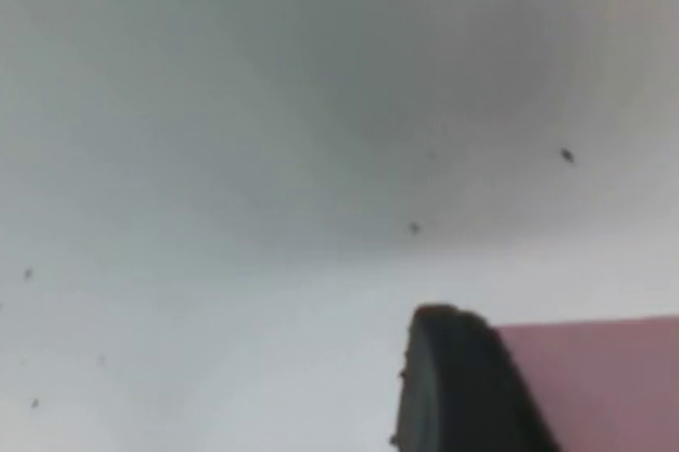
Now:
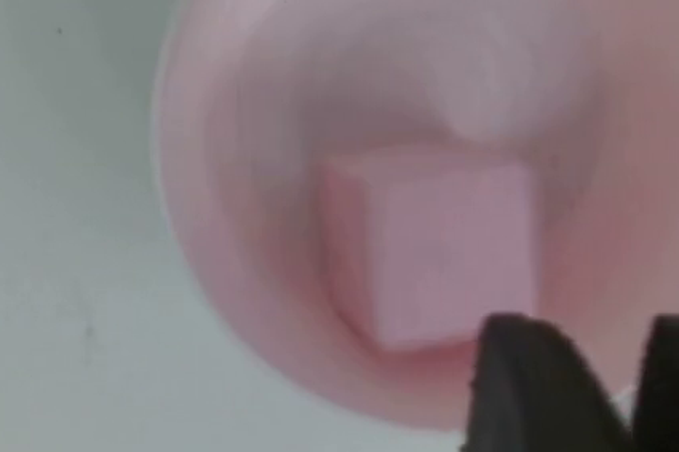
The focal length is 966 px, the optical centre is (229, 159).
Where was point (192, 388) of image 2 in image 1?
out of view
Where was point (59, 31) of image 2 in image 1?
out of view
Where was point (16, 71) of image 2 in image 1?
out of view
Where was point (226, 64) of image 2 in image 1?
out of view
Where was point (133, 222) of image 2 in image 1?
out of view
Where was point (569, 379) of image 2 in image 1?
on the gripper
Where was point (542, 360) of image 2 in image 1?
on the gripper
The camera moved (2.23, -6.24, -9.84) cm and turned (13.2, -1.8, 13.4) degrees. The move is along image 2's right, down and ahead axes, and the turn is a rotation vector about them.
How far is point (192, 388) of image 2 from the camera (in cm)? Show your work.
Match in image 1: out of view, so can't triangulate
Depth by eye ≈ 22.8 cm
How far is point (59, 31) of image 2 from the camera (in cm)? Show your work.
Match in image 1: out of view, so can't triangulate
Depth by eye ≈ 21.5 cm
